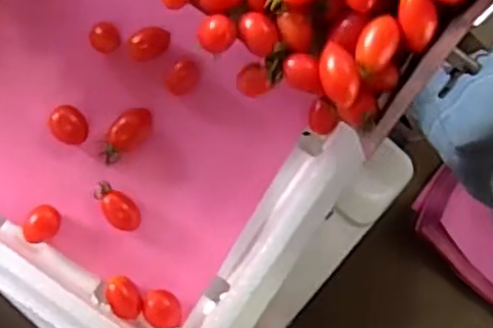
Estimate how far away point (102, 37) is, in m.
0.462
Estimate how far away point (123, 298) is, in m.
0.443
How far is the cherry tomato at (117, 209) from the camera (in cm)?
46.0
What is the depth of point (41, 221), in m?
0.445
